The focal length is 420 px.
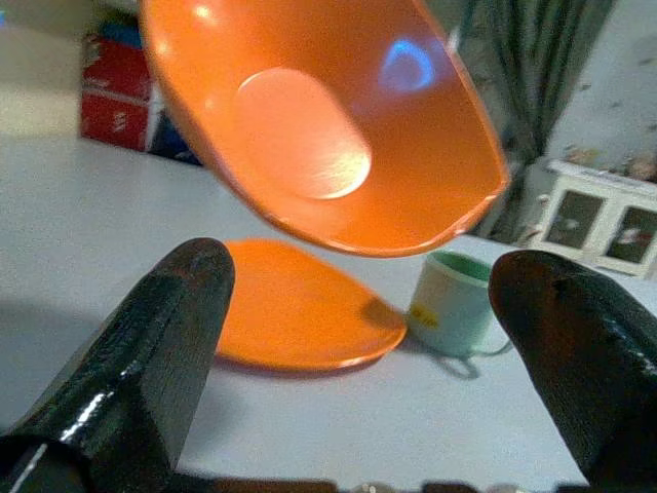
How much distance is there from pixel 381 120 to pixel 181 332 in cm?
22.0

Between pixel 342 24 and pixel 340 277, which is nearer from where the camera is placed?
pixel 342 24

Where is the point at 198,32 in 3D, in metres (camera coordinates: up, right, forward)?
(0.102, -0.064, 0.201)

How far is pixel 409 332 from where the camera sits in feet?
1.26

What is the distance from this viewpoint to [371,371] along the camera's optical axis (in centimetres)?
31.7

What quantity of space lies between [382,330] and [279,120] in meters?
0.20

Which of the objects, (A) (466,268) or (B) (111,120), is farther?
(B) (111,120)

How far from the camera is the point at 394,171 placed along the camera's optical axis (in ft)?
0.81

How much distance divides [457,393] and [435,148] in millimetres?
187

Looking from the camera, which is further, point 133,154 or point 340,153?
point 133,154

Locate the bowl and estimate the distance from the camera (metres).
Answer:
[318, 122], 0.247 metres

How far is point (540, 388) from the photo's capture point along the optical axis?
0.284ft

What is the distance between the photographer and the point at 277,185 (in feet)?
0.69

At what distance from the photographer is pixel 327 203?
21.9cm

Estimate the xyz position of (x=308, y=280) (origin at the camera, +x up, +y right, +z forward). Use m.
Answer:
(-0.039, -0.021, 0.421)

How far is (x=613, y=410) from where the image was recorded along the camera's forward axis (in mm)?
64

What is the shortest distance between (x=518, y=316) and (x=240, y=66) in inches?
7.95

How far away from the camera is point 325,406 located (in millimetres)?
265
